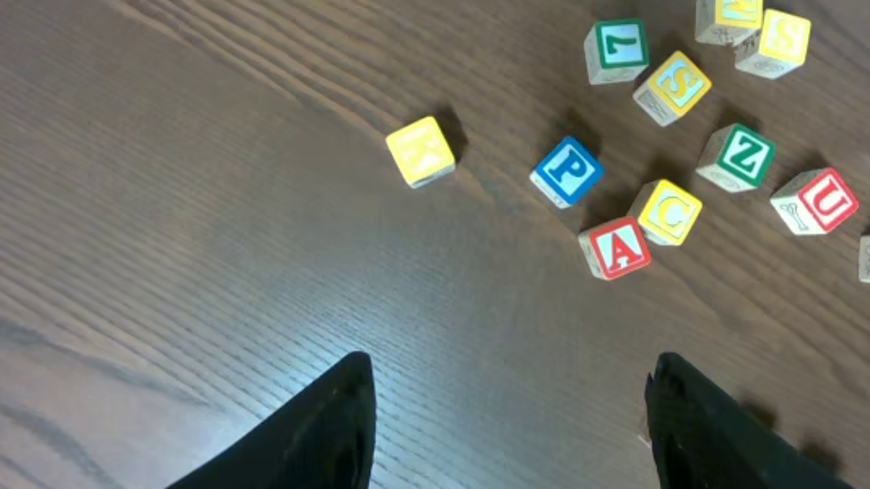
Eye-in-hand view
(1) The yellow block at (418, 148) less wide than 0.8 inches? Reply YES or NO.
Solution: NO
